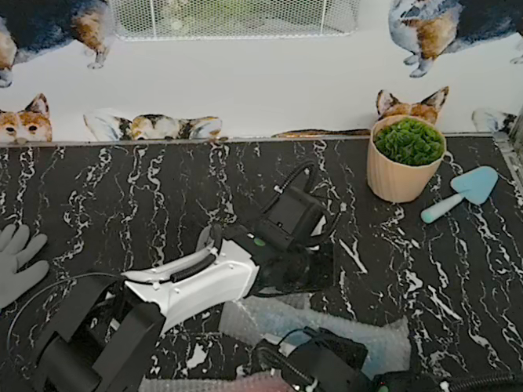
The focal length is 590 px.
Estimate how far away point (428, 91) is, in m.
1.200
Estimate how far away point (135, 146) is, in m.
1.244
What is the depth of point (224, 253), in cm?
67.3
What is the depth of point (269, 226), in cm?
75.7
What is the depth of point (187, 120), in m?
1.256
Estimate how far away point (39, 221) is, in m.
1.116
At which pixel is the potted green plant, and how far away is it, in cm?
(406, 154), 106.4 cm
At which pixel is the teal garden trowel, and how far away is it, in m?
(476, 185), 1.159 m
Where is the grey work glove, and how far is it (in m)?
(7, 267), 1.030 m
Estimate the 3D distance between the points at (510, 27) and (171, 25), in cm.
64.3
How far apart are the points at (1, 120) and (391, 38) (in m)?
0.811
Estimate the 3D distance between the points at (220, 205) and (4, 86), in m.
0.493
